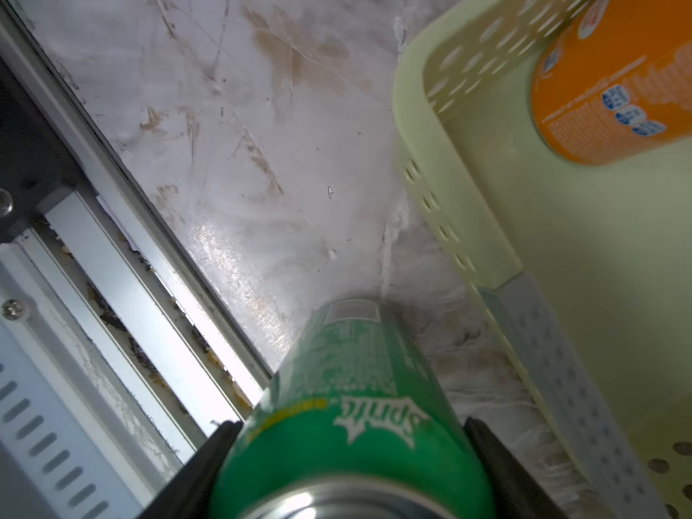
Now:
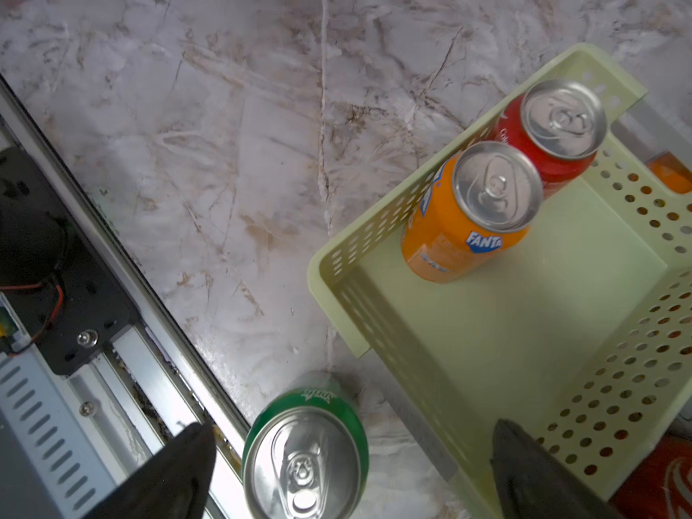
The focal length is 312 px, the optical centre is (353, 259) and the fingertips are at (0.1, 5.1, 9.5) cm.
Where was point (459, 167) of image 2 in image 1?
out of view
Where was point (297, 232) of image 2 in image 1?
[344, 54]
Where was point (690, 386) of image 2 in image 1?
out of view
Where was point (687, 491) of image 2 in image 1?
out of view
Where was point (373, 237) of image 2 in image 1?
[496, 61]
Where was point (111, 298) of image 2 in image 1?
[29, 139]
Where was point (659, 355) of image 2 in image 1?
out of view
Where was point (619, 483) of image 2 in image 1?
out of view
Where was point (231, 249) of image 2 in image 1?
[229, 74]
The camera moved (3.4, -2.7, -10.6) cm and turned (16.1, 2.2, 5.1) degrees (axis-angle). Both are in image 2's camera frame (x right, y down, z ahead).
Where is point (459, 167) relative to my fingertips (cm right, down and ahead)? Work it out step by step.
In image 1: out of view, so can't triangulate
Depth by eye: about 18.5 cm
Right of the camera: about 6.3 cm
Down from the camera: about -5.1 cm
Offset = (right, down, depth) - fingertips = (6.3, -5.1, 18.5) - (0.1, 5.1, 9.5) = (6.2, -10.2, 9.0) cm
Between the fingers? no
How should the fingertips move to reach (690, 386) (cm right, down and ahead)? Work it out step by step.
In image 1: out of view, so can't triangulate
Depth by eye: about 19.1 cm
Right of the camera: about 20.7 cm
Down from the camera: about 7.3 cm
Offset = (right, down, depth) - fingertips = (20.7, 7.3, 19.1) - (0.1, 5.1, 9.5) = (20.6, 2.2, 9.6) cm
Between the fingers? no
